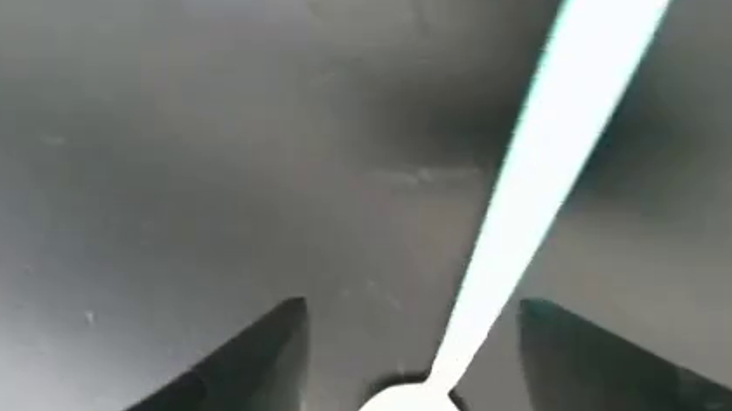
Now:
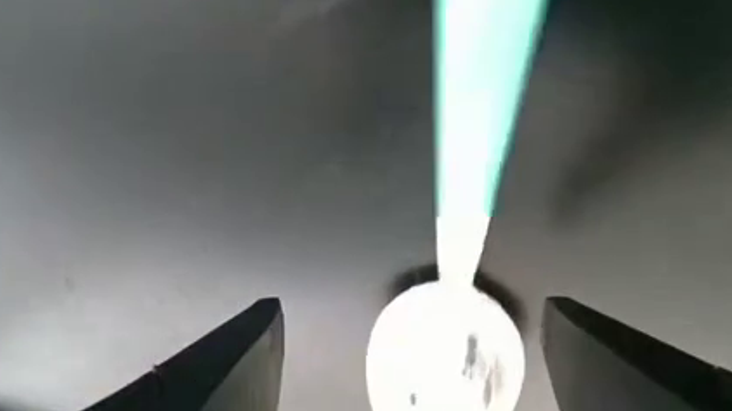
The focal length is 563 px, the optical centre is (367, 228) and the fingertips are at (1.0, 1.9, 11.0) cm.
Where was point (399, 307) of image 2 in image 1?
[386, 398]
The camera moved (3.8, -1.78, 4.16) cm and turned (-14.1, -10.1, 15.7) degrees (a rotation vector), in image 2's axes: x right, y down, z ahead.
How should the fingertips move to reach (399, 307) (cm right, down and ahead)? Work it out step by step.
In image 1: (386, 398)
Lens distortion: small
Without the rotation = (386, 398) rotated by (14.1, 10.1, -15.7) degrees = (510, 234)
Shift in x = 510 − 399 = 111 px
Pixels from centre = 510 − 367 = 143 px
Depth = (focal length × move right − pixels from centre × move ahead) / shift = (563 × 3.8 − 143 × 4.16) / 111 = (2139.4 − 594.88) / 111 = 1544.52 / 111 = 13.9 cm
Right of the camera = (x − centre x) × depth / focal length = (399 − 367) × 13.9 / 563 = 0.8 cm
Down from the camera = (y − centre y) × depth / focal length = (307 − 228) × 13.9 / 563 = 2.0 cm
From the fingertips = (right, down, depth) − fingertips = (0.8, 2.0, 13.9) − (1.0, 1.9, 11.0) = (-0.2, 0.1, 2.9) cm
Would the fingertips close on that exact spot? no
